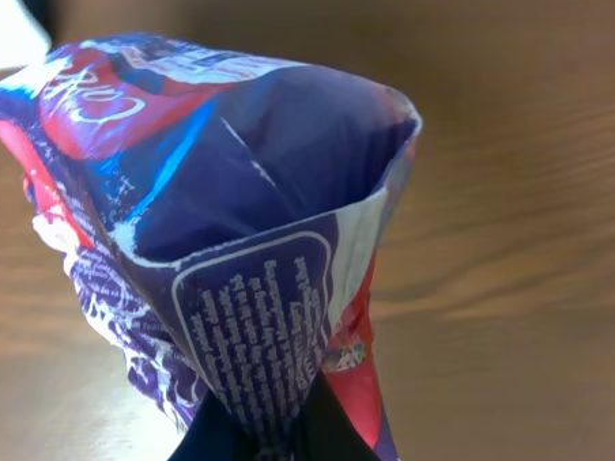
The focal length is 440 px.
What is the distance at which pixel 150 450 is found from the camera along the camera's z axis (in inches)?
10.98

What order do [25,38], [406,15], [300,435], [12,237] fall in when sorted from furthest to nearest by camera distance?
[406,15] → [12,237] → [25,38] → [300,435]

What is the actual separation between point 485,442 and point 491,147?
0.647 ft

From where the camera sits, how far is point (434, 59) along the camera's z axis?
0.973 ft

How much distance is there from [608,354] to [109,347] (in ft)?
1.093

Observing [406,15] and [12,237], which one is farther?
[406,15]

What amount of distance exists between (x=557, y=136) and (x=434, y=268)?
0.120m

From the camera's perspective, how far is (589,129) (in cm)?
31.3

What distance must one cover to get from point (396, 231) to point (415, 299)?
47mm

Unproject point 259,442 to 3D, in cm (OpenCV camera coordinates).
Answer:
(-0.8, 3.3, 6.8)

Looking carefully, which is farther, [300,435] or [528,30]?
[528,30]

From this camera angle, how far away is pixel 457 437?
0.307m

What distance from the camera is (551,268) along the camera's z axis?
1.026 ft

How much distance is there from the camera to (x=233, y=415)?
65 millimetres

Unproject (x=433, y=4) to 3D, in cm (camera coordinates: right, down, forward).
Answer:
(8.1, -14.7, 29.5)

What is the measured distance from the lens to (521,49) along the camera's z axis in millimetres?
304

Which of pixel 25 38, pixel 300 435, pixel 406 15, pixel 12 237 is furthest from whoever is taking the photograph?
pixel 406 15

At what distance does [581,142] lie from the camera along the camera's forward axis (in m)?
0.312

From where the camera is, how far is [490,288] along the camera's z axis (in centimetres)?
30.7

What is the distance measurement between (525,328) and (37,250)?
325mm

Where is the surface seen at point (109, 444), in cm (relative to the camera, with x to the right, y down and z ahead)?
(-12.9, 14.0, 27.5)

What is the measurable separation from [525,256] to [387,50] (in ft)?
0.538

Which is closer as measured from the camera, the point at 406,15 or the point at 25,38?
the point at 25,38
